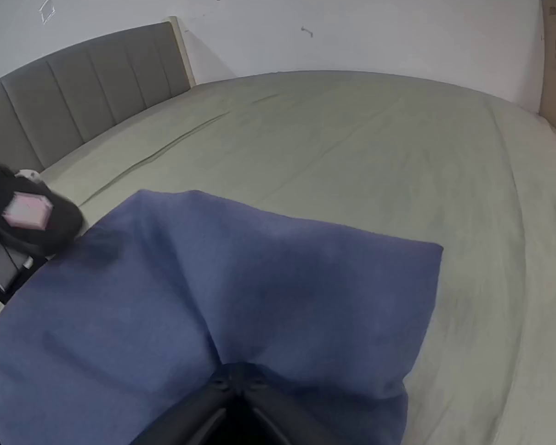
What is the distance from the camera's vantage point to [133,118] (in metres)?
0.777

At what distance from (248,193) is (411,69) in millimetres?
927

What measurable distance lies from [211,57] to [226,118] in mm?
826

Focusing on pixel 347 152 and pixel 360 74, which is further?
pixel 360 74

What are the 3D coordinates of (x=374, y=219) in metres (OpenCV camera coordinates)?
(0.075, -0.004, 0.196)

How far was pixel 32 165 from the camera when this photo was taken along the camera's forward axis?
0.528 metres

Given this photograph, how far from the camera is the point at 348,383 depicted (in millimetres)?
93

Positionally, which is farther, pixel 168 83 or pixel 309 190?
pixel 168 83

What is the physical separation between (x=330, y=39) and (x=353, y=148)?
2.697ft

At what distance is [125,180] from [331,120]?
31.9cm

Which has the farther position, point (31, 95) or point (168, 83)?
point (168, 83)

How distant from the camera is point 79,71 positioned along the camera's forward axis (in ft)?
1.985

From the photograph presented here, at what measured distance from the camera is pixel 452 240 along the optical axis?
0.563ft

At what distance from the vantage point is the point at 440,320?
126 millimetres

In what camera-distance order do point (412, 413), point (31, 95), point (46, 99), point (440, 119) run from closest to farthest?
point (412, 413) < point (440, 119) < point (31, 95) < point (46, 99)

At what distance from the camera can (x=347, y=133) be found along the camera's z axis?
13.30 inches

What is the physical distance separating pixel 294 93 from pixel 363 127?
28.6cm

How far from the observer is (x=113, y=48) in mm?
696

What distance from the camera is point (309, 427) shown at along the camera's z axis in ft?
0.189

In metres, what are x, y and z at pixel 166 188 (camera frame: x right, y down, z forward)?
(-0.125, -0.042, 0.277)

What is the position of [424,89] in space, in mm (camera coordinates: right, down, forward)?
(403, -364, 593)

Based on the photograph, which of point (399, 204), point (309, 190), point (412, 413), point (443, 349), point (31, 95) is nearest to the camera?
point (412, 413)

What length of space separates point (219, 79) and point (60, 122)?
732mm
